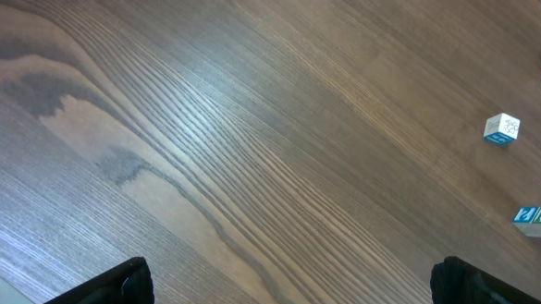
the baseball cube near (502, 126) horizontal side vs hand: right
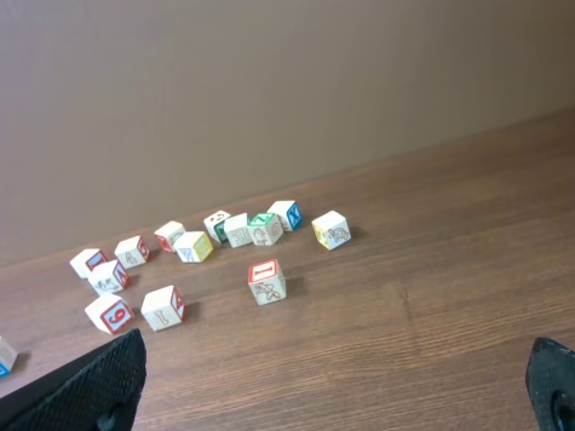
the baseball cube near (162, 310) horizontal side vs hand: left
